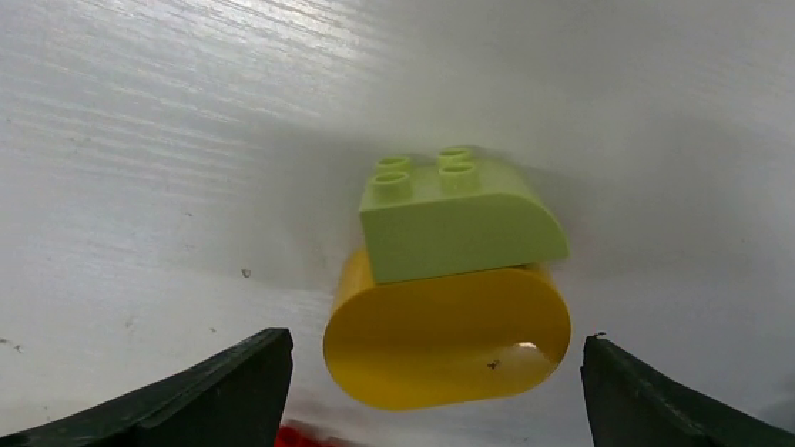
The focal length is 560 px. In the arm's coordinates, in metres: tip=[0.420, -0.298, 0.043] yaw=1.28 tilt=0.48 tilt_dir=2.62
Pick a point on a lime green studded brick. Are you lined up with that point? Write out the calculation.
Lime green studded brick: pixel (458, 215)
Going straight down, the gripper lands at: (433, 346)
Offset right in the picture ~ 0.005 m
Offset up in the picture ~ 0.038 m
Picture right, in the arm's axes = (cos(yaw), sin(yaw)) = (cos(1.28), sin(1.28)) = (0.287, 0.958)
Picture up, in the arm's axes = (-sin(yaw), cos(yaw)) = (-0.958, 0.287)
Move = offset right * picture right + offset up * picture up = 0.005 * (0.287, 0.958) + 0.038 * (-0.958, 0.287) = (-0.035, 0.016) m
Target = tip + move = (0.420, -0.298) + (-0.035, 0.016) = (0.385, -0.282) m
Distance to move = sqrt((-0.035)**2 + 0.016**2) = 0.038 m
Lined up (within 0.02 m)? 0.038 >= 0.02, so no
